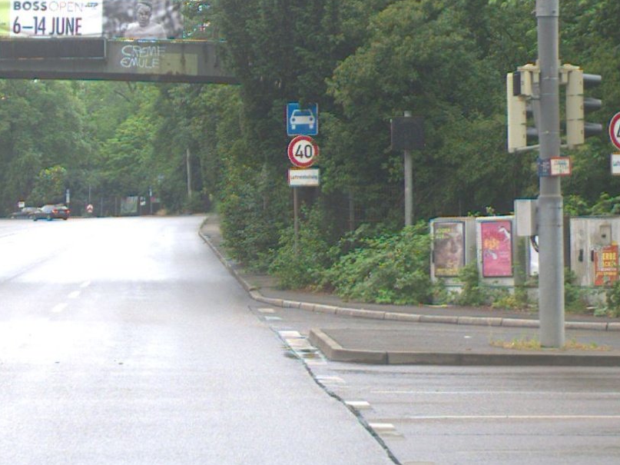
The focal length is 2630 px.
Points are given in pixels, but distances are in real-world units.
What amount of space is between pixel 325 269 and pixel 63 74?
642 inches

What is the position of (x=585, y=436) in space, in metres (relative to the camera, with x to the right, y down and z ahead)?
(1.97, 1.45, 18.89)

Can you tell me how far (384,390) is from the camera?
22975 mm

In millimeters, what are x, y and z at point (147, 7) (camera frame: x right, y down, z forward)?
(-3730, -5119, 60263)

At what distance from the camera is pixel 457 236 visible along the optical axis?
42.8 meters

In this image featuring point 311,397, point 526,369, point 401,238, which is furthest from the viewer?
point 401,238

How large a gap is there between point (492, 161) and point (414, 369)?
20111 millimetres

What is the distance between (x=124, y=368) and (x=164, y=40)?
34962mm

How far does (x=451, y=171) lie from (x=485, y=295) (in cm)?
517

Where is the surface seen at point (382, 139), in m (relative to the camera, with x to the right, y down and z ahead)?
(1.32, -1.67, 47.68)

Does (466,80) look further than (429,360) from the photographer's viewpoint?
Yes

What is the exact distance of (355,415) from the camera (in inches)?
798

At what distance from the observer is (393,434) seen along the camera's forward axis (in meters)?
18.6

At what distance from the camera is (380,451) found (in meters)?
17.2

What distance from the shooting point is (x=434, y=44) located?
4588 cm

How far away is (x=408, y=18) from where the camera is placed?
46450mm

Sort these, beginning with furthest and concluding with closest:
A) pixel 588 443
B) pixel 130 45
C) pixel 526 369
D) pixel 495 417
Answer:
pixel 130 45
pixel 526 369
pixel 495 417
pixel 588 443

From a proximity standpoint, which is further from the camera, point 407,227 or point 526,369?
point 407,227

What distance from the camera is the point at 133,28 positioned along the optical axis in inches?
2370

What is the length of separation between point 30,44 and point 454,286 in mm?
19554

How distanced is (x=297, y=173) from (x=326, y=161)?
21.6 feet

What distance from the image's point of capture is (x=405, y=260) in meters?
43.0

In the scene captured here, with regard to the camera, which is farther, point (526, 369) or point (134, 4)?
point (134, 4)
